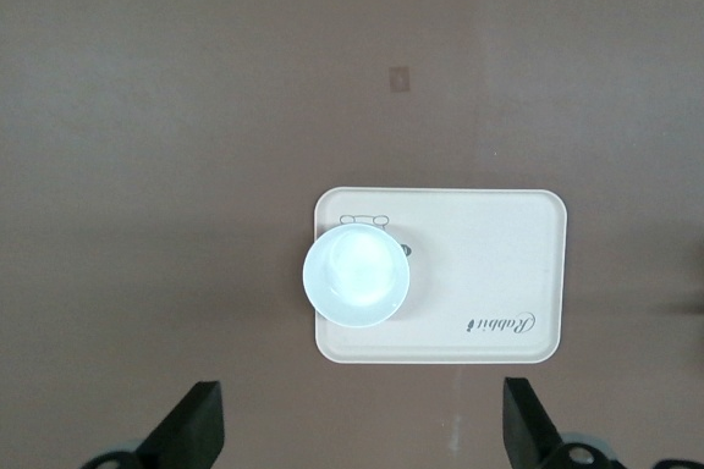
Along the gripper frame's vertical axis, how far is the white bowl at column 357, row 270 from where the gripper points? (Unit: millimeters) Down 47 mm
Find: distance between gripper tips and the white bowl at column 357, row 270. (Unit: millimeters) About 406 mm
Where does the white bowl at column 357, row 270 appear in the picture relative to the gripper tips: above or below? Above
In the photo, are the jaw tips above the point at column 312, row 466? Yes
